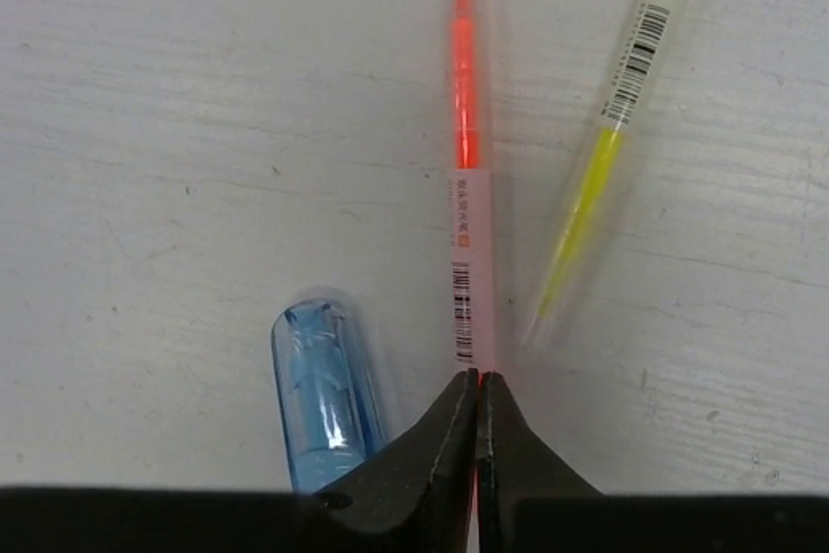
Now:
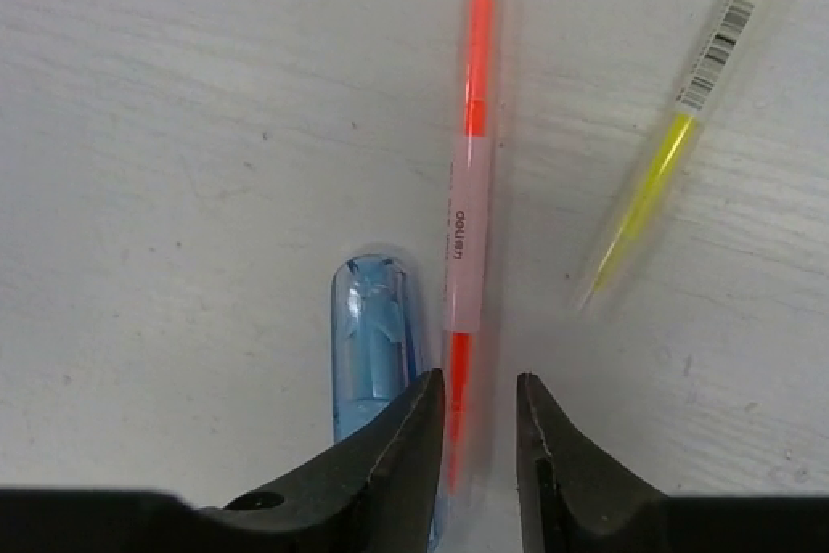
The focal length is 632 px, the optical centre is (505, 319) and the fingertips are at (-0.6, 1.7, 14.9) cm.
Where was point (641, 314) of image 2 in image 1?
[592, 332]
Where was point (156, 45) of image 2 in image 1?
[66, 109]
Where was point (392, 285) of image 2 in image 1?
[333, 331]
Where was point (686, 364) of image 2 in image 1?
[642, 378]
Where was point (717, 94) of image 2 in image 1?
[642, 103]
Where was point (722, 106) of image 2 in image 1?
[648, 114]
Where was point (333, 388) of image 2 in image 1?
[286, 441]
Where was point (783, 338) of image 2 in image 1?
[736, 342]
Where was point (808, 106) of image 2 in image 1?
[736, 105]
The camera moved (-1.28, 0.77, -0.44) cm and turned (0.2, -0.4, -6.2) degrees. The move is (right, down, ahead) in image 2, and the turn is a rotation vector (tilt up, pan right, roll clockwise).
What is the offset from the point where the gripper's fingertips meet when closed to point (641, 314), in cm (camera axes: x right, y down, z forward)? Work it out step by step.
Same point in image 1: (592, 332)
Lens distortion: small
Corrected for the turn = (592, 332) rotated by (-0.2, 0.4, 6.2) degrees = (594, 344)
Disparity in x = 594 - 641 = -47 px
Pixels from centre = 594 - 505 = 89 px
Depth = (focal length × move right - pixels from centre × move ahead) / disparity = (632 × (-1.28) - 89 × (-0.44)) / (-47) = (-808.96 - (-39.16)) / (-47) = -769.8 / (-47) = 16.4 cm
Right of the camera = (x - centre x) × depth / focal length = (641 - 505) × 16.4 / 632 = 3.5 cm
Down from the camera = (y - centre y) × depth / focal length = (314 - 319) × 16.4 / 632 = -0.1 cm
From the fingertips = (right, down, depth) - fingertips = (3.5, -0.1, 16.4) - (-0.6, 1.7, 14.9) = (4.1, -1.8, 1.5) cm
Would the fingertips close on that exact spot? no
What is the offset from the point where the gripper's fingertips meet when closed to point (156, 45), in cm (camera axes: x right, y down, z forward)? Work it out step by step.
Same point in image 1: (66, 109)
Lens distortion: small
Corrected for the turn = (66, 109) rotated by (-0.2, 0.4, 6.2) degrees = (98, 67)
Disparity in x = 98 - 156 = -58 px
Pixels from centre = 98 - 505 = -407 px
Depth = (focal length × move right - pixels from centre × move ahead) / disparity = (632 × (-1.28) - (-407) × (-0.44)) / (-58) = (-808.96 - 179.08) / (-58) = -988.04 / (-58) = 17.0 cm
Right of the camera ≈ -9.5 cm
Down from the camera ≈ -7.5 cm
From the fingertips = (right, down, depth) - fingertips = (-9.5, -7.5, 17.0) - (-0.6, 1.7, 14.9) = (-8.9, -9.2, 2.1) cm
Would the fingertips close on that exact spot? no
